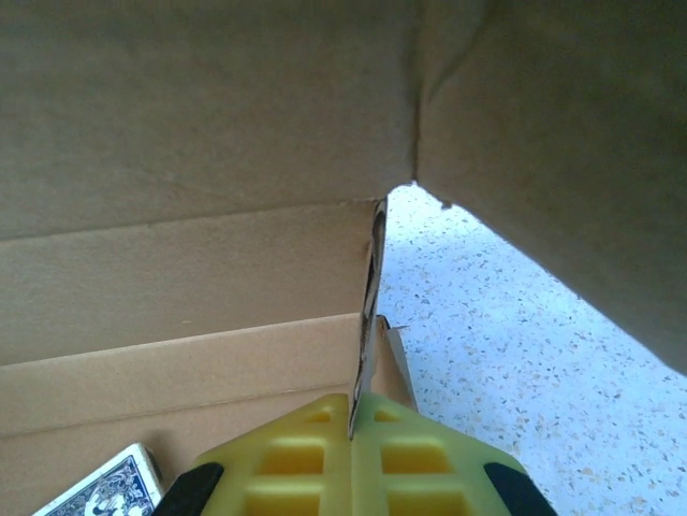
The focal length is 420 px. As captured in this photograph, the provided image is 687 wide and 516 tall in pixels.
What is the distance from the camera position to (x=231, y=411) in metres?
0.223

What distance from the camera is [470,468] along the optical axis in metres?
0.062

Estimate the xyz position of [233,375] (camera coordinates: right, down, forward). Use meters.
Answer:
(-0.060, 0.060, 0.224)

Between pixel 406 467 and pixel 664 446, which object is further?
pixel 664 446

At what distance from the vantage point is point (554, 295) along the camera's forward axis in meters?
0.263

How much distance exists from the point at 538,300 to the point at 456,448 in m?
0.220

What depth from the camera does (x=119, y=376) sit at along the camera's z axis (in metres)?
0.216

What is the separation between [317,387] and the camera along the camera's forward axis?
222mm

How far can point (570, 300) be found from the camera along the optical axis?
259 mm

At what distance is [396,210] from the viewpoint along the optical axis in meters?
0.330

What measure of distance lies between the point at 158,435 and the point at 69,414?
0.049 meters

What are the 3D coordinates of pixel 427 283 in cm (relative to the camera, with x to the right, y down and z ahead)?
(5.5, 1.4, 28.0)

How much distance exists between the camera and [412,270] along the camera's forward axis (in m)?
0.288

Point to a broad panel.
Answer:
(193, 97)

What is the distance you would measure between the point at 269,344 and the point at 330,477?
0.541 feet

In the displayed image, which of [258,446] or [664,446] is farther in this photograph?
[664,446]

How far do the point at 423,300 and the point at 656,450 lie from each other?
5.45 inches

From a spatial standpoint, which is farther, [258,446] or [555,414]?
[555,414]
